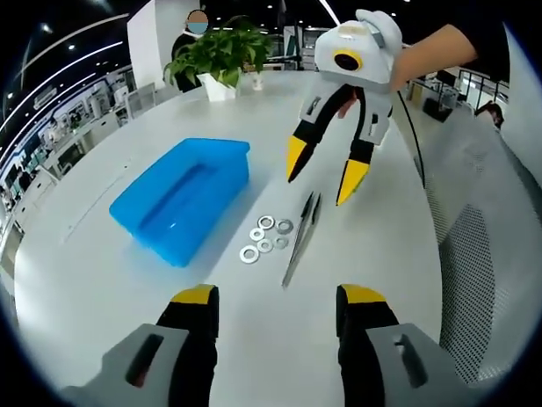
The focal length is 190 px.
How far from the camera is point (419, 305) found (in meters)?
0.114

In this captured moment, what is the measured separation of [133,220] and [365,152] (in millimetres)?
282

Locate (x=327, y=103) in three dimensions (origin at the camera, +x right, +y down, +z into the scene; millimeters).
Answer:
(59, -107, 171)

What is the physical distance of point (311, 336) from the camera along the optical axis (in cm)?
11.7

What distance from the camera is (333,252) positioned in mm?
170

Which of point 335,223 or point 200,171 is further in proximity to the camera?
point 200,171

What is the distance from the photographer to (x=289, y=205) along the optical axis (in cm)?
21.8

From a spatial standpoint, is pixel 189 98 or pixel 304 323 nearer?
pixel 304 323

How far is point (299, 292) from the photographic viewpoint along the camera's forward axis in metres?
0.145

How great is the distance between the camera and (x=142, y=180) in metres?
0.203

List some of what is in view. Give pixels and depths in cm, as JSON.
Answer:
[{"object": "washers", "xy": [265, 237], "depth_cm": 18.9}]

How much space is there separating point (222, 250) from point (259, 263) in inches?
1.63

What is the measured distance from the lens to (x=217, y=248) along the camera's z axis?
182 mm

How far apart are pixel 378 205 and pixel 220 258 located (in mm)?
196

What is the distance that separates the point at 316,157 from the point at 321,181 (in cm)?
6.2

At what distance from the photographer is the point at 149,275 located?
6.23 inches

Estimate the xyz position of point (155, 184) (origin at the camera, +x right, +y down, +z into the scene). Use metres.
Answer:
(-0.162, -0.027, 0.224)

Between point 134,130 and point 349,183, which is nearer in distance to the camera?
point 349,183
